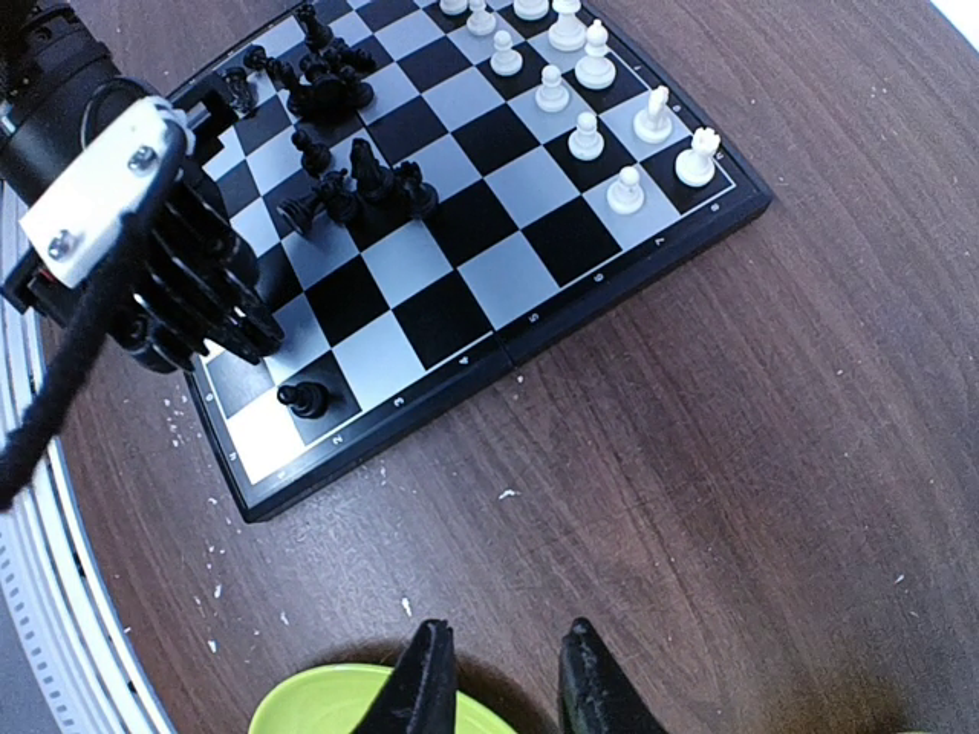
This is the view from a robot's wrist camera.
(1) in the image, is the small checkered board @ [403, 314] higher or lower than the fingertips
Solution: higher
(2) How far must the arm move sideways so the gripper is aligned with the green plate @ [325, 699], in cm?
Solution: 8.2 left
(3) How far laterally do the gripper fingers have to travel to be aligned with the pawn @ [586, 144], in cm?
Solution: 3.7 right
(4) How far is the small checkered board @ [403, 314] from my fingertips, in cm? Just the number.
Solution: 15.1
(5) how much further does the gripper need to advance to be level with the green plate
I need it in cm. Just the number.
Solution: 5.5
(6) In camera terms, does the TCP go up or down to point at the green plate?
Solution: down
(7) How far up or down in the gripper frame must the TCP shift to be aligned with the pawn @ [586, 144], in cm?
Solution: 9.0 up
